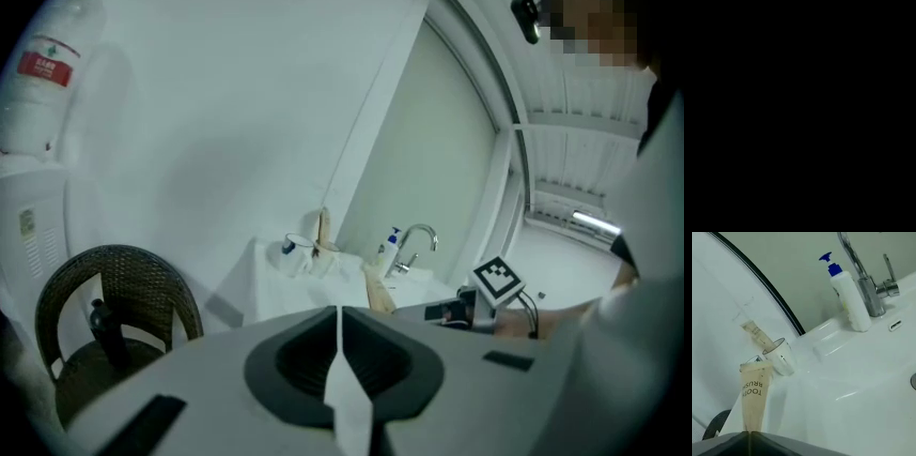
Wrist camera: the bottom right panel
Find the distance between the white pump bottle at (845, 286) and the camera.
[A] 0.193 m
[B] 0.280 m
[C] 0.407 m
[B] 0.280 m
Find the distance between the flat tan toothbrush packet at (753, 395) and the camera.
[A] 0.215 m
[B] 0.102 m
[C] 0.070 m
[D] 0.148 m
[B] 0.102 m
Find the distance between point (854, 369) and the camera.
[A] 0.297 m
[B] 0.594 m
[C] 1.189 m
[A] 0.297 m
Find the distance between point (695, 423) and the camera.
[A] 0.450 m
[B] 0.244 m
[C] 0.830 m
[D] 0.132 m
[A] 0.450 m
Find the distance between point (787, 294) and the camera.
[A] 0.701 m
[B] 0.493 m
[B] 0.493 m
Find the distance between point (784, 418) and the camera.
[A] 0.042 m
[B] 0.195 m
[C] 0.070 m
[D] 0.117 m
[B] 0.195 m
